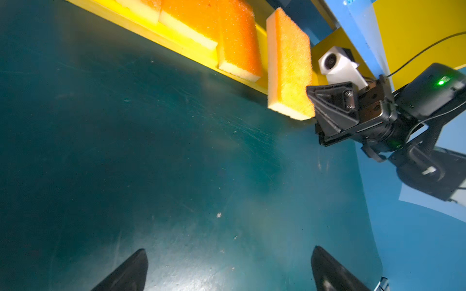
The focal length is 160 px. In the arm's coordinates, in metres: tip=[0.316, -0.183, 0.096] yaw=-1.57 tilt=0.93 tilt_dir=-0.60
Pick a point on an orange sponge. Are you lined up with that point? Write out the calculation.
Orange sponge: pixel (190, 16)
Where the gripper would land if it went straight down: (174, 232)
Offset right in the image ≈ -0.014 m (as if seen from straight overhead; perspective puts the point's pixel right of the landing spot)
Offset up in the image ≈ 0.209 m
Image right, in the arm's axes = (cos(yaw), sin(yaw)) = (cos(-1.57), sin(-1.57)) = (0.001, -1.000)
Image up, in the arm's axes = (-sin(yaw), cos(yaw)) = (1.000, 0.001)
Move = offset right × image right + offset up × image up = -0.014 × (0.001, -1.000) + 0.209 × (1.000, 0.001) = (0.209, 0.014) m
Target = tip + move = (0.316, -0.183) + (0.209, 0.014) = (0.525, -0.169) m
Length of the move = √(0.209² + 0.014²) = 0.209 m
Lined up (within 0.02 m)? 0.209 ≥ 0.02, so no
